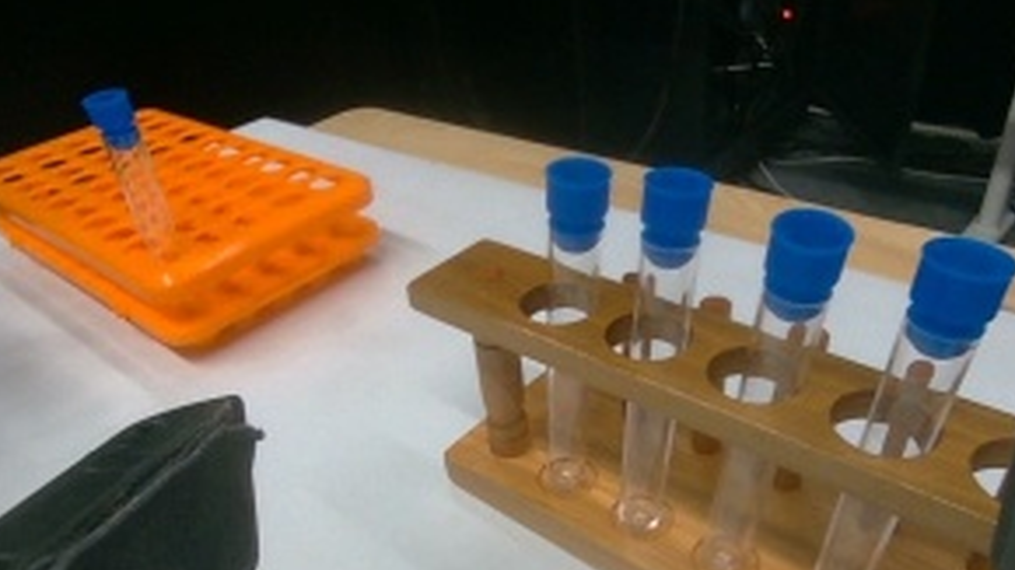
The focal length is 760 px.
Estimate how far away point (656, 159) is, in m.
1.625
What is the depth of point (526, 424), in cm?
26.6
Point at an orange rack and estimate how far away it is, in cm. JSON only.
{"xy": [274, 229], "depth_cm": 35.5}
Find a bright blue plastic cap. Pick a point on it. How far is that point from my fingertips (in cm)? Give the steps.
Where the fingertips would meet: at (604, 428), depth: about 11.2 cm
Bright blue plastic cap: at (810, 239), depth: about 15.0 cm
Ahead = object depth - fingertip depth = 15.0 - 11.2 = 3.8 cm
Right of the fingertips: about 4.4 cm
Down from the fingertips: about -3.5 cm
Straight-line distance = sqrt(ahead^2 + right^2 + down^2) = sqrt(3.8^2 + 4.4^2 + (-3.5)^2) = 6.8 cm
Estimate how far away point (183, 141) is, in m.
0.466
